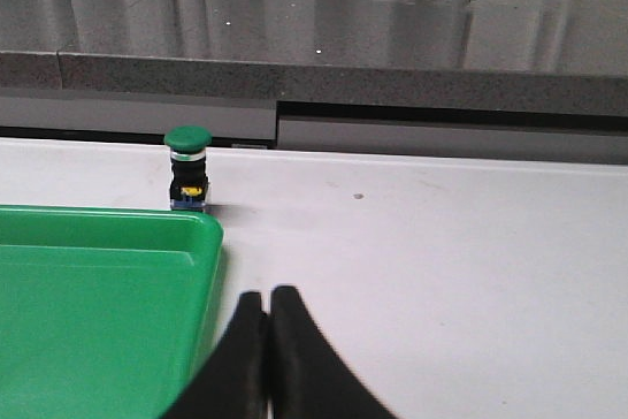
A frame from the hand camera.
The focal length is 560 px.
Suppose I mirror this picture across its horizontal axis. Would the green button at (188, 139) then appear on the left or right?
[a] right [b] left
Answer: b
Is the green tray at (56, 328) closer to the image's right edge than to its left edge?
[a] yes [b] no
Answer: b
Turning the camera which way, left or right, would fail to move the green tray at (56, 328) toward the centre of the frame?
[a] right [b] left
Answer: a
